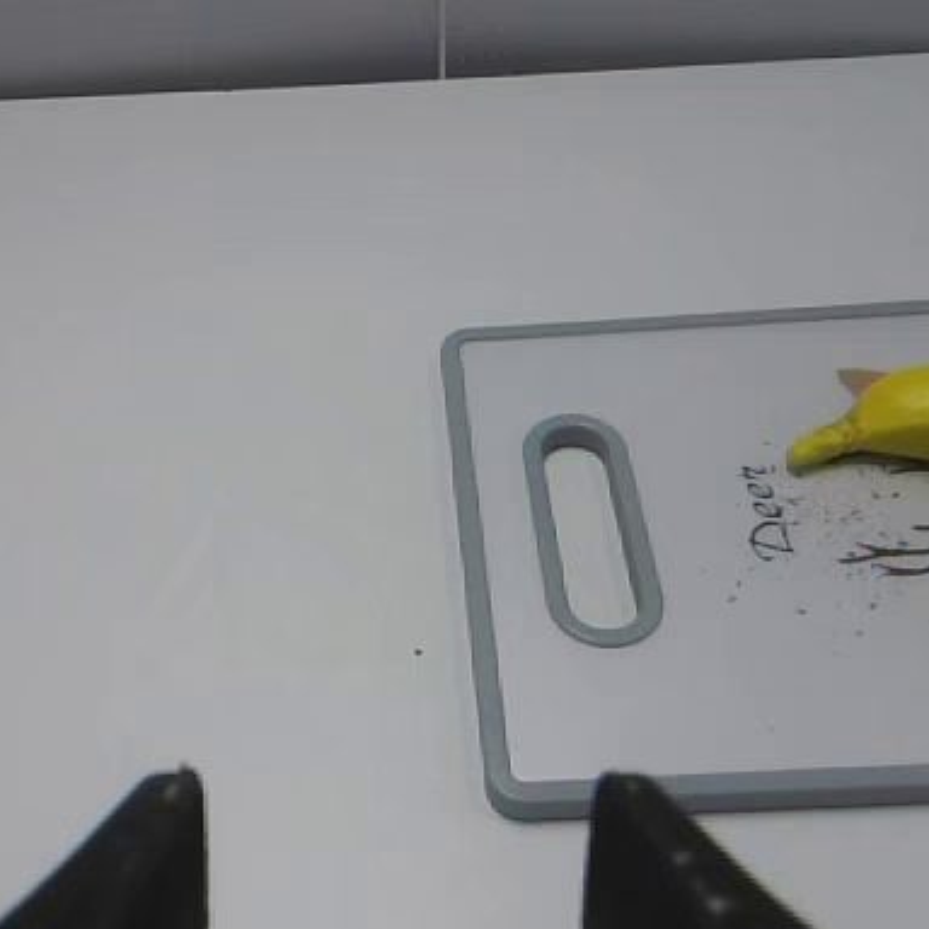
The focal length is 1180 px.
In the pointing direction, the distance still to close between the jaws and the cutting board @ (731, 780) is 22 cm.
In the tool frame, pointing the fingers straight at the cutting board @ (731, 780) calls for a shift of 11 cm right and 13 cm down.
